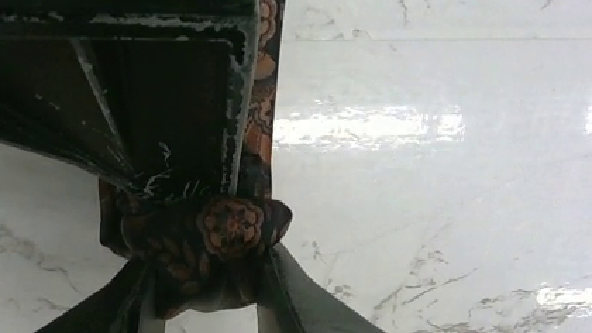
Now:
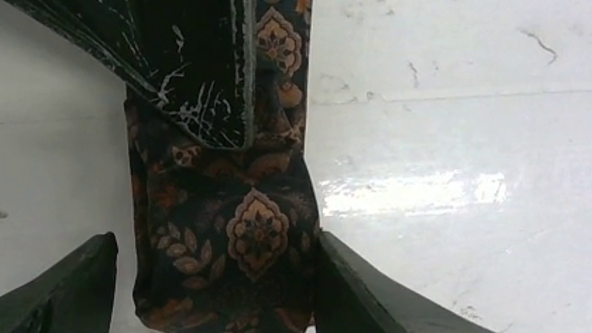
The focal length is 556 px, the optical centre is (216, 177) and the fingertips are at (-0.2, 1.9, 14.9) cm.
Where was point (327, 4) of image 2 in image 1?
out of view
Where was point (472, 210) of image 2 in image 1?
[449, 157]
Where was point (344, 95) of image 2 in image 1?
[330, 30]
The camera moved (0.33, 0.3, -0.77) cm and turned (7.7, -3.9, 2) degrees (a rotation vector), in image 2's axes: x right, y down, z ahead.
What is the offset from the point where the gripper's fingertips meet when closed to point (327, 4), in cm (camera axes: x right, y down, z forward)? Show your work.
In image 1: out of view, so can't triangulate
Depth by eye ≈ 15.1 cm
Right of the camera = (x − centre x) × depth ÷ focal length = (327 − 216) × 15.1 ÷ 556 = 3.0 cm
Down from the camera = (y − centre y) × depth ÷ focal length = (4 − 177) × 15.1 ÷ 556 = -4.7 cm
Offset = (right, down, depth) − fingertips = (3.0, -4.7, 15.1) − (-0.2, 1.9, 14.9) = (3.2, -6.6, 0.2) cm
Between the fingers? no
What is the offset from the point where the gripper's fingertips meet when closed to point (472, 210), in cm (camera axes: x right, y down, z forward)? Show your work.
In image 1: (449, 157)
Lens distortion: small
Corrected for the turn = (449, 157) rotated by (-7.7, 3.9, -2) degrees = (496, 223)
Shift in x = 496 − 472 = 24 px
Pixels from centre = 496 − 216 = 280 px
Depth = (focal length × move right − pixels from centre × move ahead) ÷ shift = (556 × 0.33 − 280 × (-0.77)) ÷ 24 = (183.48 − (-215.6)) ÷ 24 = 399.08 ÷ 24 = 16.6 cm
Right of the camera = (x − centre x) × depth ÷ focal length = (472 − 216) × 16.6 ÷ 556 = 7.6 cm
Down from the camera = (y − centre y) × depth ÷ focal length = (210 − 177) × 16.6 ÷ 556 = 1.0 cm
Offset = (right, down, depth) − fingertips = (7.6, 1.0, 16.6) − (-0.2, 1.9, 14.9) = (7.8, -0.9, 1.7) cm
Between the fingers? no
